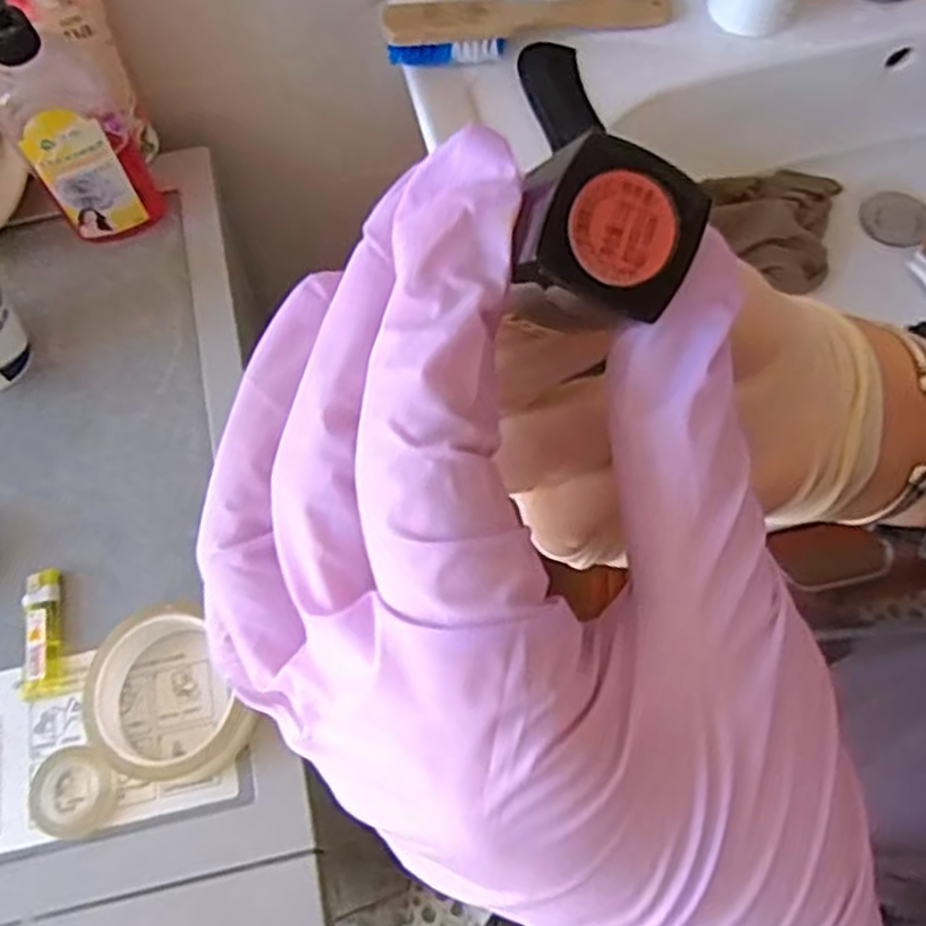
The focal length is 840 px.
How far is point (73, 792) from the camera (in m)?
0.47
